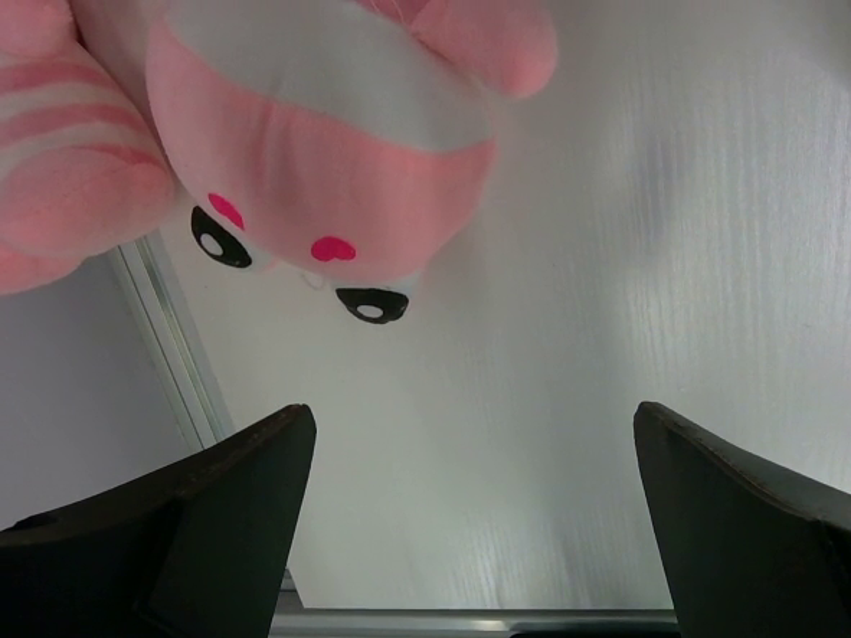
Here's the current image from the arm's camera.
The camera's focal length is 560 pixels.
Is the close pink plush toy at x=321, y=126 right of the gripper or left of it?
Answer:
left
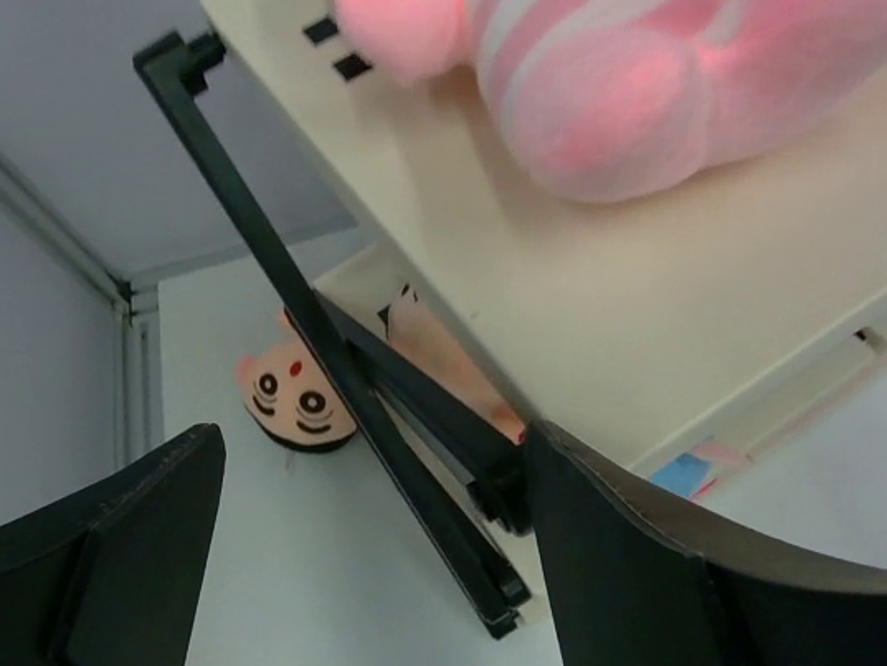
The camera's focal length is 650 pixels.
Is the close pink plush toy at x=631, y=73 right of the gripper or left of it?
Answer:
right
